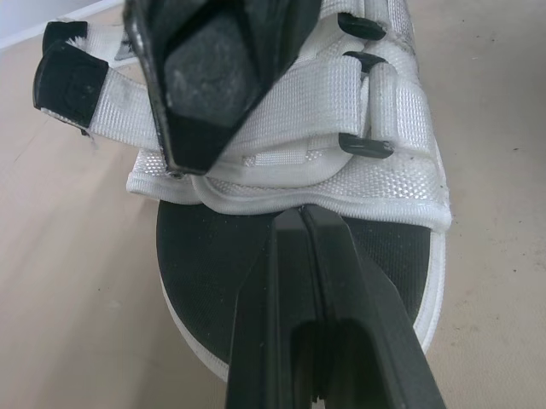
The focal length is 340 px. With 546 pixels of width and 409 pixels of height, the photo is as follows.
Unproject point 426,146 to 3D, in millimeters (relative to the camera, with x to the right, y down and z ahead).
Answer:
(46, -17, 101)

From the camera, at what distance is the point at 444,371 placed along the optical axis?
0.081 m

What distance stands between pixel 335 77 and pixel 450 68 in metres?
0.076

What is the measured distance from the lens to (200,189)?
0.115 meters

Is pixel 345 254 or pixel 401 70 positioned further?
pixel 401 70

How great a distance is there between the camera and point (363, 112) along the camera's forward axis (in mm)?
97

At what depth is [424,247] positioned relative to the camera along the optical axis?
95 millimetres

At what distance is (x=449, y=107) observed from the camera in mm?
121

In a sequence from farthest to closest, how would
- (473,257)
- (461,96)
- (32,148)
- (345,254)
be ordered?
(32,148), (461,96), (473,257), (345,254)

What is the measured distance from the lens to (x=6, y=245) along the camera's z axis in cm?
14.6

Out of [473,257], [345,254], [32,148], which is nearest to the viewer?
[345,254]

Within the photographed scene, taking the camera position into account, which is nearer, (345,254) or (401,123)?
(345,254)

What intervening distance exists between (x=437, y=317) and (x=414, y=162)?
44 mm

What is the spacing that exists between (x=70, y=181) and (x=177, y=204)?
0.237 feet

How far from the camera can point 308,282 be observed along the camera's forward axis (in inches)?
2.39

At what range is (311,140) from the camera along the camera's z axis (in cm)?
9.8

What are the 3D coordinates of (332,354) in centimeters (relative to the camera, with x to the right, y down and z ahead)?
(1.0, 2.7, 5.8)

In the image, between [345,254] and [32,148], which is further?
[32,148]

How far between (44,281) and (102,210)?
3.4cm

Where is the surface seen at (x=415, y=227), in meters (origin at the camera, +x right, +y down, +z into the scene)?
(0.041, 0.007, 0.096)

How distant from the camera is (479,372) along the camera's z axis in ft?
0.257

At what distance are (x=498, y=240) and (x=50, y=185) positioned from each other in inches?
7.48

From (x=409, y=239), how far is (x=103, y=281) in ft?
0.335
